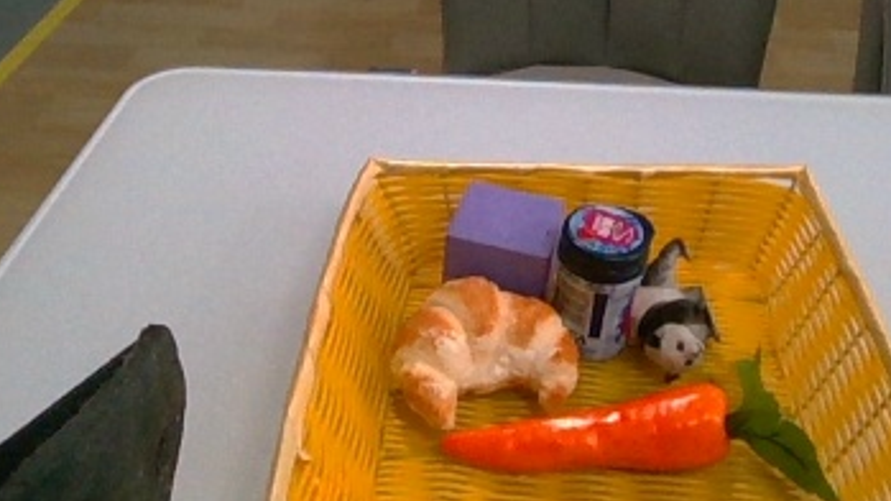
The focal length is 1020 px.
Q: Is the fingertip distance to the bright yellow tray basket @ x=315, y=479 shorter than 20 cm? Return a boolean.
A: false
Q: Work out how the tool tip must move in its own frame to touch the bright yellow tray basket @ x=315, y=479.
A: left: 8.3 cm / down: 27.1 cm / forward: 23.4 cm
